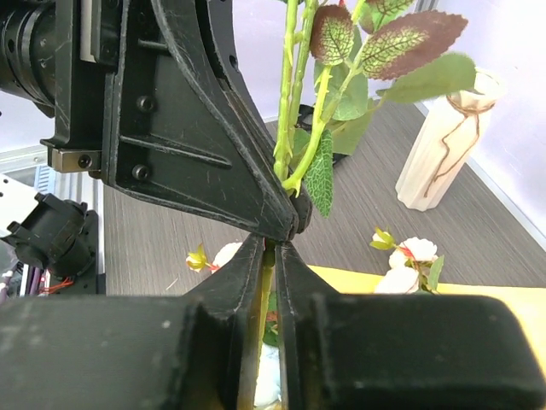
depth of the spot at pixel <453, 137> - 18.2 inches.
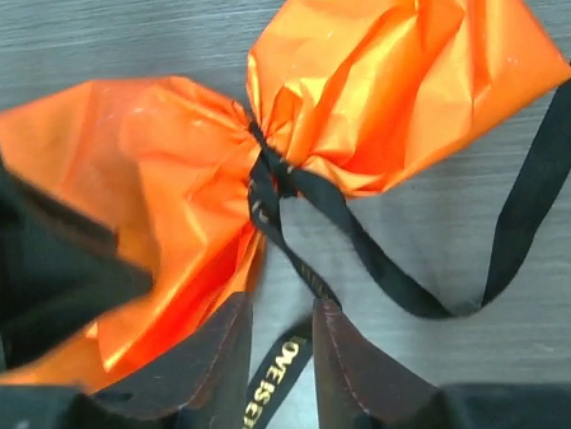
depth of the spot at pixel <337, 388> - 3.2 inches.
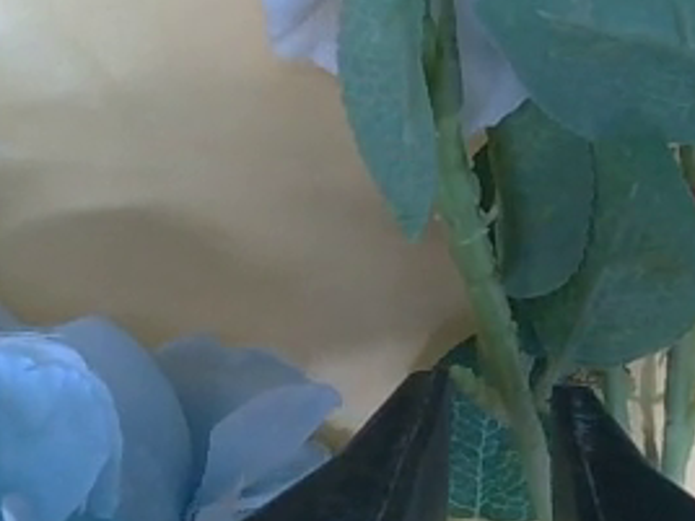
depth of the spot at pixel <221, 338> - 6.7 inches.
